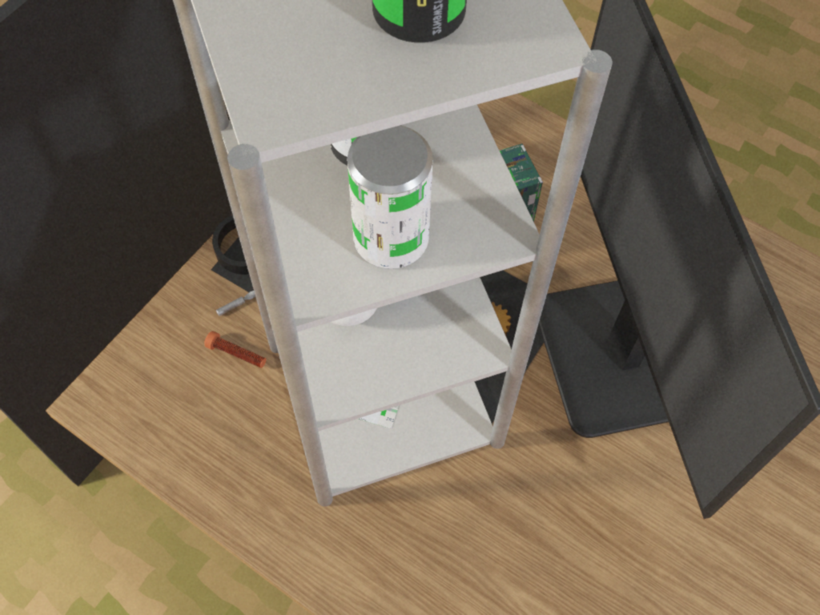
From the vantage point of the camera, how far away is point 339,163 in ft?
2.904

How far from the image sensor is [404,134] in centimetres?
74.9

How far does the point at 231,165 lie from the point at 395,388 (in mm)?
494

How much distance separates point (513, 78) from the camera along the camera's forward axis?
62.4 centimetres

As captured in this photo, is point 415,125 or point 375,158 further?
point 415,125

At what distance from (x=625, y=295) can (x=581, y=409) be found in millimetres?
176

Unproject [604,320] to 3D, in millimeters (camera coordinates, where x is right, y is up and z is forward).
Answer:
(274, -19, 1353)

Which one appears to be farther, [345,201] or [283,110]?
[345,201]

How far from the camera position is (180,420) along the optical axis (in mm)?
1290

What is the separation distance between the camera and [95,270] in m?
1.675

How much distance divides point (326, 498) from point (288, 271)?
0.463 meters

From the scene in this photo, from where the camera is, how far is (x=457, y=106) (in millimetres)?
623

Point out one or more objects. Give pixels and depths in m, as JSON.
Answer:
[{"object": "monitor", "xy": [673, 286], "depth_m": 1.053}]

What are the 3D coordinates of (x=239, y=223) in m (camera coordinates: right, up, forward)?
(-0.185, 0.091, 1.041)

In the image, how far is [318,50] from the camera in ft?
2.077

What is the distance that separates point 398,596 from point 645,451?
1.235 feet

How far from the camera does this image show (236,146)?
59.6 centimetres

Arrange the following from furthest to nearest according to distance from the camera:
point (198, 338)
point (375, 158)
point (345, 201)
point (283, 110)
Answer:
point (198, 338) > point (345, 201) > point (375, 158) > point (283, 110)
